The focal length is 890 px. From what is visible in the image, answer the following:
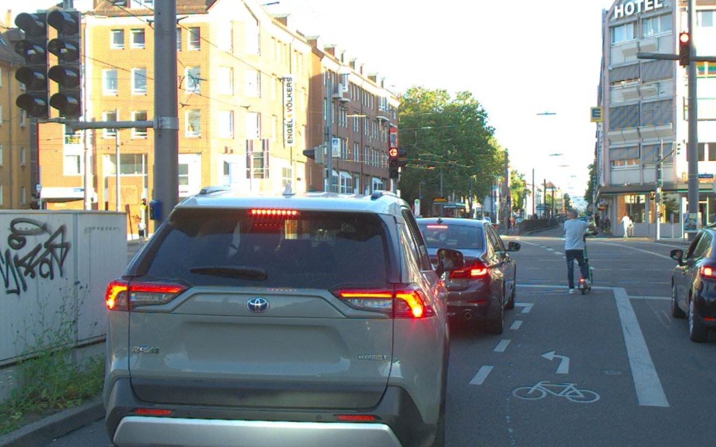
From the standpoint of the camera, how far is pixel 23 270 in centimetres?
675

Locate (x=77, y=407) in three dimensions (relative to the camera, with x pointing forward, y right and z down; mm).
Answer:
(6704, -2063, 1297)

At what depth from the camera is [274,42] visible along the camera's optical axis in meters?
75.1

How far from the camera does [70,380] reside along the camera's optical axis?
666 centimetres

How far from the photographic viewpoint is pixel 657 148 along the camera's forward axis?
199 ft

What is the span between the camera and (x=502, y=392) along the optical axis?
7881 mm

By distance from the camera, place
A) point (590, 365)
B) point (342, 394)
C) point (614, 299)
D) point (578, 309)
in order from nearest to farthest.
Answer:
point (342, 394) < point (590, 365) < point (578, 309) < point (614, 299)

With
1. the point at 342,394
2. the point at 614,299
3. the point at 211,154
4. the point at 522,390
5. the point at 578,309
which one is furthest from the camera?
the point at 211,154

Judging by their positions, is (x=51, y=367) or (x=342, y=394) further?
(x=51, y=367)

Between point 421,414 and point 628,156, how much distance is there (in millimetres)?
65812

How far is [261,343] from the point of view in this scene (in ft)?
14.0

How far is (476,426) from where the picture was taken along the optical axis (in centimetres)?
657

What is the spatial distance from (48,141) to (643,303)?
63.9 metres

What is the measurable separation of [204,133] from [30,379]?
64.9m

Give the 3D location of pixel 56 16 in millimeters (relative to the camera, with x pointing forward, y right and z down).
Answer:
(9529, -3140, -2063)

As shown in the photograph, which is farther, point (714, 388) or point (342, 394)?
point (714, 388)

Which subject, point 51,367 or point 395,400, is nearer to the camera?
point 395,400

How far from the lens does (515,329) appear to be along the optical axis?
39.9 feet

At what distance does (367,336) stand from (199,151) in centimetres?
6784

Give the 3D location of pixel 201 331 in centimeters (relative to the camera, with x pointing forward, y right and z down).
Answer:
(436, -75, 50)

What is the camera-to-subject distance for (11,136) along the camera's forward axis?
3189 inches

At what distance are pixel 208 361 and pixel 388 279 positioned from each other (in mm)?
947

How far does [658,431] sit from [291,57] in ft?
243
